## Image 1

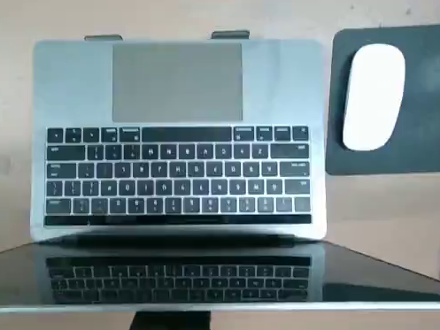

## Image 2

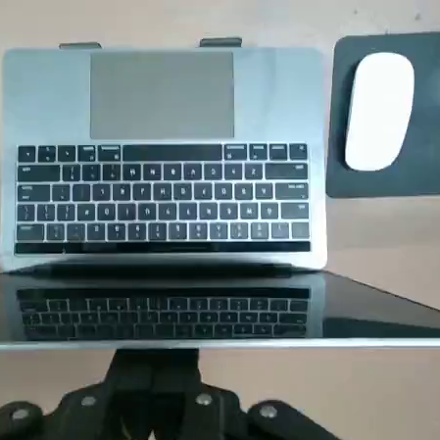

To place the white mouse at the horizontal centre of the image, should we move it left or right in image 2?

left

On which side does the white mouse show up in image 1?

right

